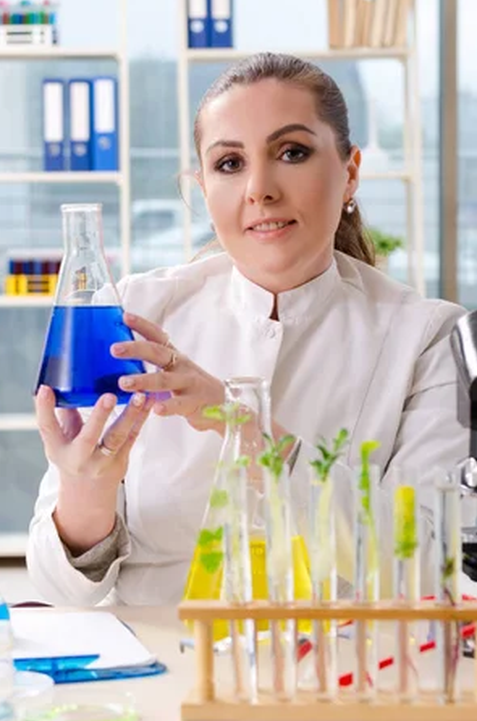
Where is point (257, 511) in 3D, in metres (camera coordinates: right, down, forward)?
(0.02, 0.12, 1.11)

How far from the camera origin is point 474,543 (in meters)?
1.23

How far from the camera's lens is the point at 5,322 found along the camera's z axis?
17.1 ft

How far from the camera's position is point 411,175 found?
478cm

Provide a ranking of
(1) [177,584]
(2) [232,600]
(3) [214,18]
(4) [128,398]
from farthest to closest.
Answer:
1. (3) [214,18]
2. (1) [177,584]
3. (4) [128,398]
4. (2) [232,600]

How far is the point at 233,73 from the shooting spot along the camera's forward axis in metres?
1.74

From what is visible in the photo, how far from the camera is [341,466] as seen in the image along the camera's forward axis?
1.19 meters

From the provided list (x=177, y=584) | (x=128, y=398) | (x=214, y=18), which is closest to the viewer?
(x=128, y=398)

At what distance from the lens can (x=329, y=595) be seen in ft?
3.38

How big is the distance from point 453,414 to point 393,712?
682 mm

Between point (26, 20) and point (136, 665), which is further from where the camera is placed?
point (26, 20)

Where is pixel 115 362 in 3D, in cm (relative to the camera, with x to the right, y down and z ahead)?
(-11, 0, 125)

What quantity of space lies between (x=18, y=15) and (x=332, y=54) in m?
1.09

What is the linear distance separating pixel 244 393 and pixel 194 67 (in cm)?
423

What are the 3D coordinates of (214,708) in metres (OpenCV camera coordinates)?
(-0.02, 0.25, 1.03)

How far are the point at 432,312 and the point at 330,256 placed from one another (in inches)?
6.3

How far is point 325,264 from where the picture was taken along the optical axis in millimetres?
1805

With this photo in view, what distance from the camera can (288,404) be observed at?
5.68ft

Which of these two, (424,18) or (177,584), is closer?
(177,584)

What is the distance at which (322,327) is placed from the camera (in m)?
1.78

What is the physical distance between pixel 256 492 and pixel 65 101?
12.2 feet

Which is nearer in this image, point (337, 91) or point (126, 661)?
point (126, 661)

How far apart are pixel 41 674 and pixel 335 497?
0.98 ft
